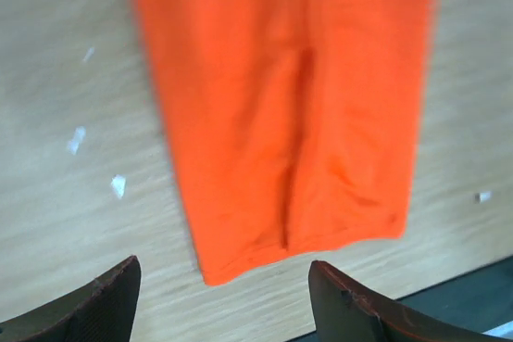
Horizontal centring requires the small white scrap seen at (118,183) to move toward the right.
compared to the small white scrap, the orange cloth seen at (291,94) is more to the right in this shot.
The answer for where the small white scrap is vertically in the image relative to the orange cloth seen at (291,94) is down.
